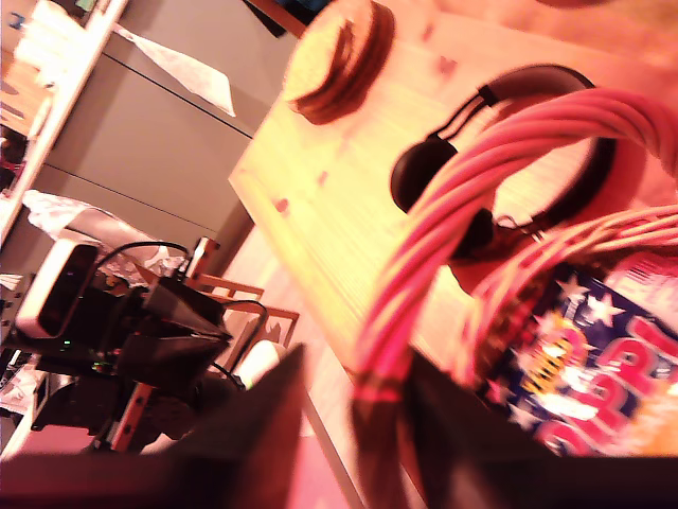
Input: How far apart are point x=413, y=109 and point x=128, y=322 in real space, point to point? Use centimetres. Digits only.
Output: 38.6
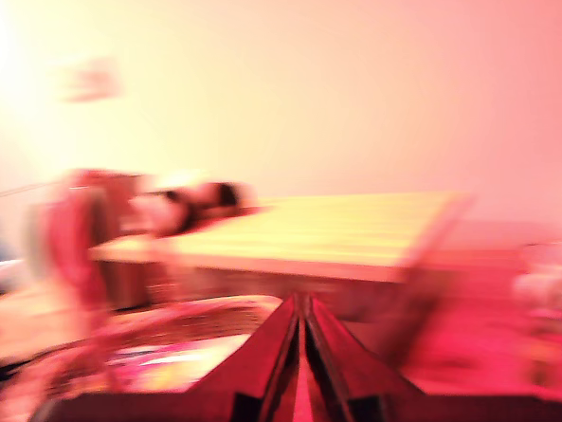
Input: How far apart are point x=374, y=45 and the shelf at x=335, y=229 in real space, point to point? Use centimetres. Digits only.
Output: 38.7
